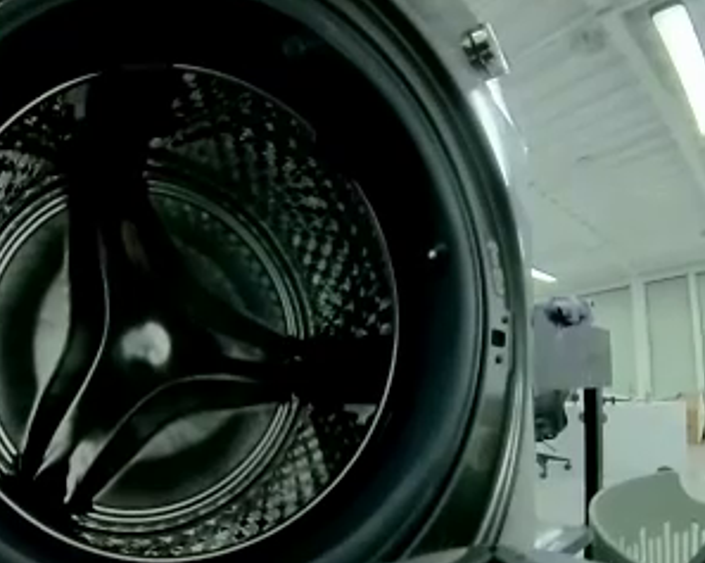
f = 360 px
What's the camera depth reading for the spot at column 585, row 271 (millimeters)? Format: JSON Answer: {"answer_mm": 4865}
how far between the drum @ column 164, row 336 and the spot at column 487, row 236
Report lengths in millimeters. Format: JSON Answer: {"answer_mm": 502}
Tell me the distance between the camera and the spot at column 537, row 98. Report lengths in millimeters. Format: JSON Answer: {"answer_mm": 2465}
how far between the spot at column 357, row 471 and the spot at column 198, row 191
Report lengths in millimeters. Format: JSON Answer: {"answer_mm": 532}
